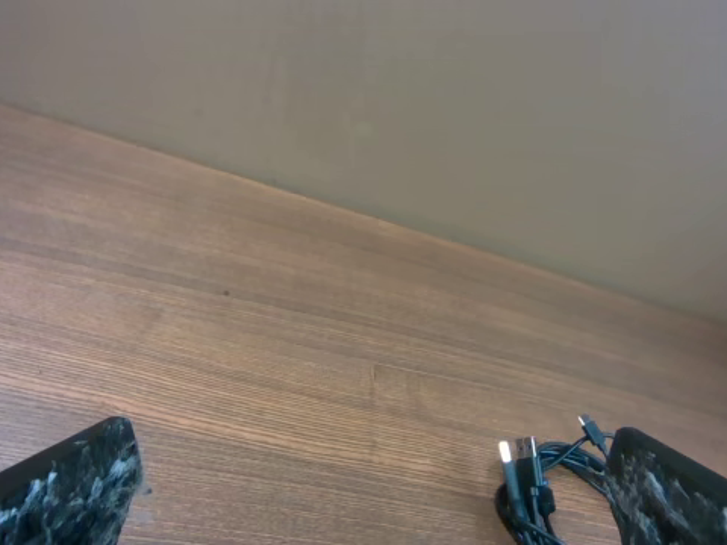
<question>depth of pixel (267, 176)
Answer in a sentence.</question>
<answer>The camera sees pixel (267, 176) at a depth of 616 mm.</answer>
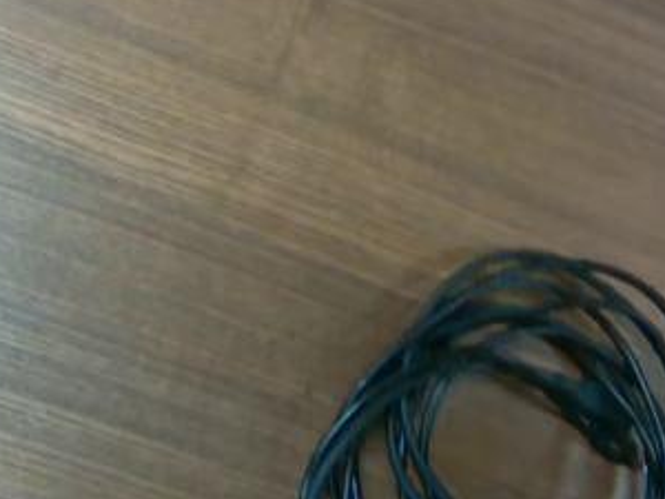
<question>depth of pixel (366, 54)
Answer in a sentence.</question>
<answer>The camera sees pixel (366, 54) at a depth of 296 mm.</answer>
